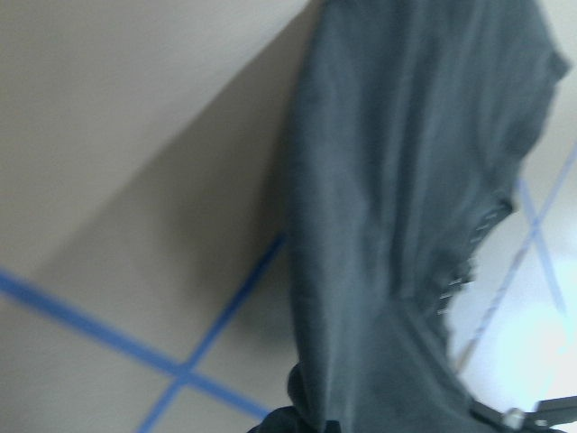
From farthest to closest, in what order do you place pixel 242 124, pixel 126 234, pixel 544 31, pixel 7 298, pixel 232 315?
pixel 544 31, pixel 232 315, pixel 242 124, pixel 126 234, pixel 7 298

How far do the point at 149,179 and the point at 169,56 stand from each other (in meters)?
0.065

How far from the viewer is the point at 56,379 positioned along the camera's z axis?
0.216 m

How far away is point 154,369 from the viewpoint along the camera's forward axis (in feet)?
0.818

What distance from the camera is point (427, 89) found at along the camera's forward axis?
32.3 cm

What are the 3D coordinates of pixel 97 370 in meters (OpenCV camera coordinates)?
(-0.104, 0.083, 0.228)

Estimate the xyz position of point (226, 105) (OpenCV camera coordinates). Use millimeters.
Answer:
(-36, -66, 243)

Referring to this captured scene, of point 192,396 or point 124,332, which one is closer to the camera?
point 124,332

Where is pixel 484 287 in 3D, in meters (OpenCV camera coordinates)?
(0.228, 0.080, 0.489)

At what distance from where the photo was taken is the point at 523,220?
0.513 meters

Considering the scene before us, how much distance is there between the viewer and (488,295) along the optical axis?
0.497 metres

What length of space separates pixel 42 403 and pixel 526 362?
62.7cm

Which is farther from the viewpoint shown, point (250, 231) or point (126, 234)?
point (250, 231)

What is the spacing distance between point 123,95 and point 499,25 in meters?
0.347

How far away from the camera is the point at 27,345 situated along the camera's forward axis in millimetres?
205

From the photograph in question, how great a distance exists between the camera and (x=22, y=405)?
0.682 feet

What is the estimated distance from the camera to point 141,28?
0.207 m

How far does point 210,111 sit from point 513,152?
1.164 ft

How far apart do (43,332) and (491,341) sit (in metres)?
0.502

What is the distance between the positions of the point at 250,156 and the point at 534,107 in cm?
36.1

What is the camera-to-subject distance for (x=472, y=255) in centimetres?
42.6

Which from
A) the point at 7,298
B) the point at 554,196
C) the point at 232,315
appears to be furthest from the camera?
the point at 554,196

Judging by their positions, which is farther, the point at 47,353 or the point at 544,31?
the point at 544,31
